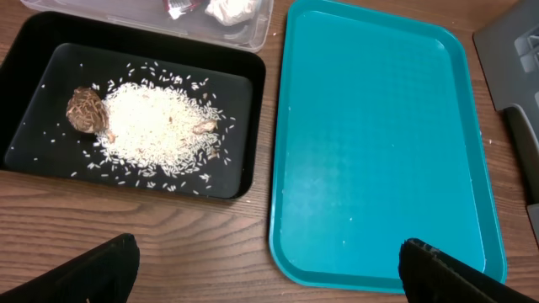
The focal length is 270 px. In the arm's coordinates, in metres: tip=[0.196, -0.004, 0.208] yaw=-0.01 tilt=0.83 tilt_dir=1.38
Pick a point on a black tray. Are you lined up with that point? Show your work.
Black tray: at (62, 40)
Going straight down, the gripper lands at: (228, 252)
Offset right in the image ≈ -0.217 m
Offset up in the image ≈ 0.240 m
Image right, in the arm's axes = (cos(yaw), sin(yaw)) = (cos(-0.01), sin(-0.01)) = (1.000, -0.010)
Image up, in the arm's axes = (-sin(yaw), cos(yaw)) = (0.010, 1.000)
Move = offset right * image right + offset up * image up = -0.217 * (1.000, -0.010) + 0.240 * (0.010, 1.000) = (-0.215, 0.242) m
New position = tip + move = (0.196, -0.004) + (-0.215, 0.242) = (-0.019, 0.238) m
Distance to move = sqrt((-0.215)^2 + 0.242^2) = 0.324 m
Lined up (within 0.02 m)? 0.324 >= 0.02, so no
